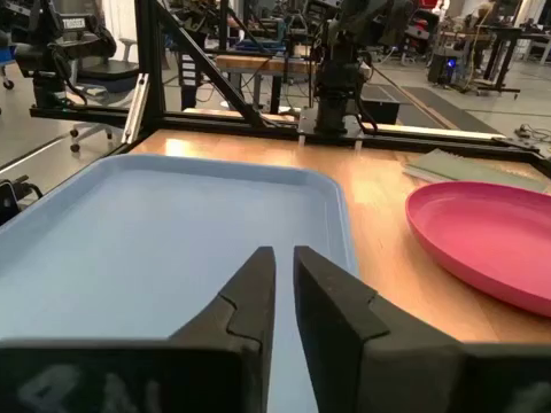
Along the camera's viewing axis, the spot at (0, 286) is 31 centimetres out.
The distance from the camera to the spot at (463, 363) is 4 centimetres.
The camera depth at the spot at (98, 329) is 28 centimetres.
Comparing how far the spot at (366, 299) and the spot at (371, 265) are from the camera, the farther is the spot at (371, 265).
Between the spot at (0, 286) and the spot at (98, 329), the distance is 11 centimetres.
A straight line from the spot at (226, 278) to the spot at (463, 363) would be 31 centimetres long.
The spot at (334, 223) is farther from the camera than the spot at (226, 278) by 9 centimetres.
